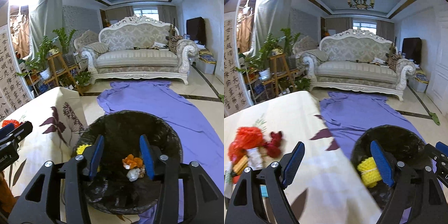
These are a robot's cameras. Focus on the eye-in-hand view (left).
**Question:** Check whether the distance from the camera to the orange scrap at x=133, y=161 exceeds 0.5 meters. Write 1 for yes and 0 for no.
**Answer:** 0

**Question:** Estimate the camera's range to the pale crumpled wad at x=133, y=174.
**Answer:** 29.2 centimeters

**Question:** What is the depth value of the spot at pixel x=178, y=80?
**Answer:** 143.8 centimeters

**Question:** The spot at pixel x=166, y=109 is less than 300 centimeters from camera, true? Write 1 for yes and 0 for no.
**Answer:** 1

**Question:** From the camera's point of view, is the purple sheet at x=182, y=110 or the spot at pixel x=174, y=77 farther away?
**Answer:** the spot at pixel x=174, y=77

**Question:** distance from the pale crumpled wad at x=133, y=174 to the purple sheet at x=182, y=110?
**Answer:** 99.2 centimeters

